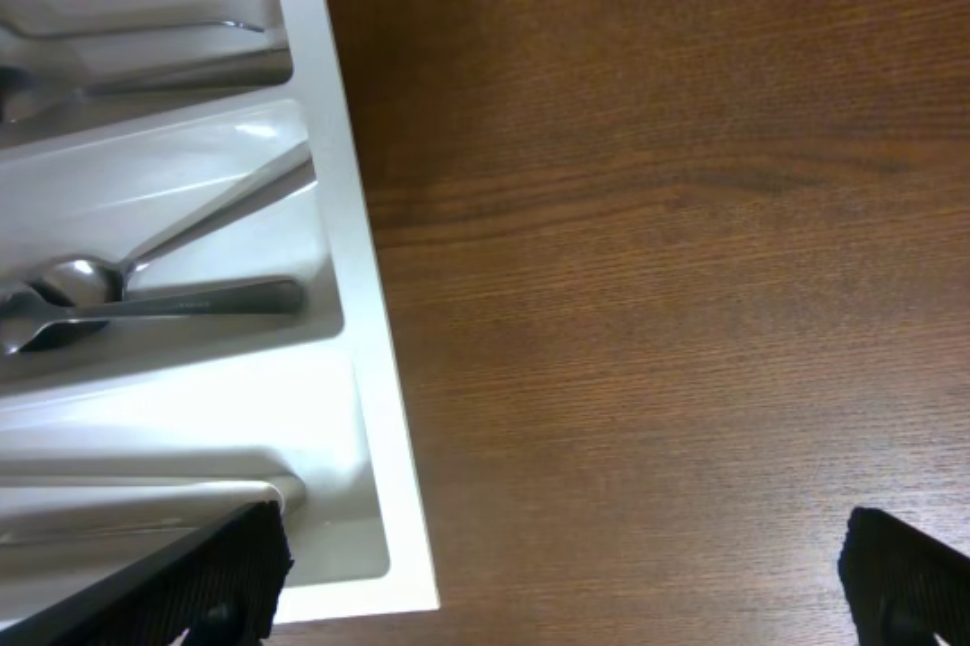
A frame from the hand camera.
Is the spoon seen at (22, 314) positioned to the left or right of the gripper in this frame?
Left for the spoon seen at (22, 314).
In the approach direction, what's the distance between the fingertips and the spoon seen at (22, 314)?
195 millimeters from the fingertips.
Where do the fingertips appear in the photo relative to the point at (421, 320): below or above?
In the photo, the fingertips are below the point at (421, 320).
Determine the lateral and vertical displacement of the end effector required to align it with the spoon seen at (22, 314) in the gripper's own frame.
You'd move 275 millimeters to the left and 48 millimeters down.
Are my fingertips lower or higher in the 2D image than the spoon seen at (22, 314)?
In the 2D image, the fingertips appear lower than the spoon seen at (22, 314).
